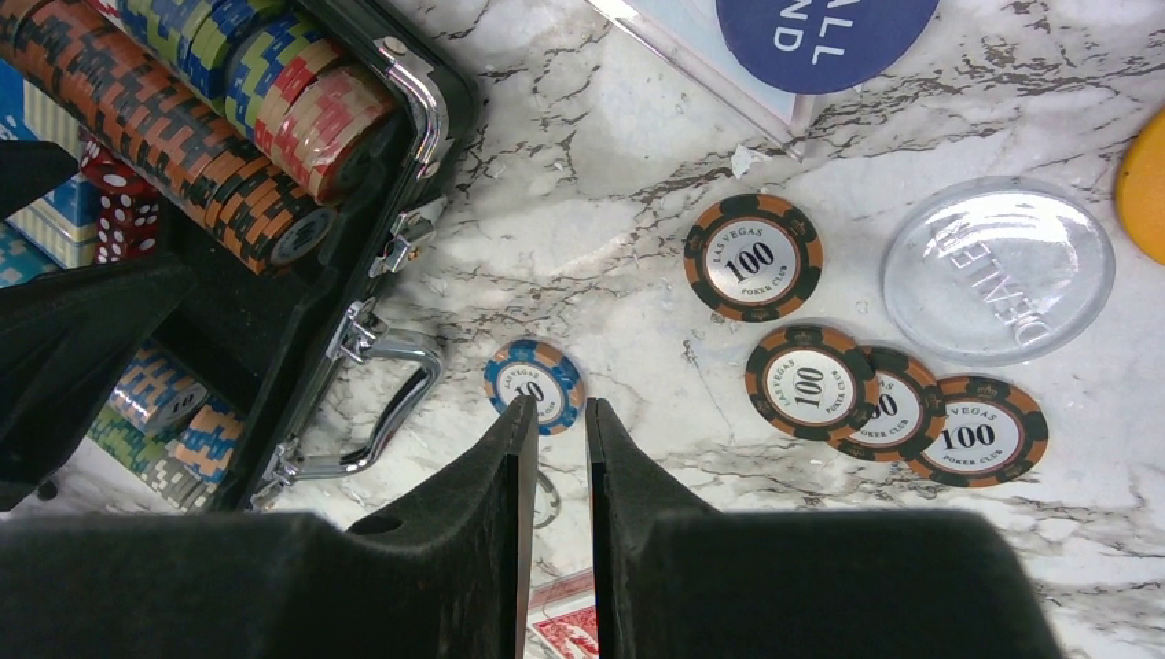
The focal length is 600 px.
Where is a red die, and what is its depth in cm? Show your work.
Location: (110, 175)
Edges: (83, 153), (136, 194)
Size in pixels = sqrt((136 - 83)^2 + (194 - 153)^2) = 67 px
True size: about 2.4 cm
Distance = focal length * true size / size in pixels = 600 * 2.4 / 67 = 21.5 cm
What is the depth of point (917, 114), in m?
0.145
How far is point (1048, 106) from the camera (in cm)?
13.5
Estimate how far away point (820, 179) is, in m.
0.160
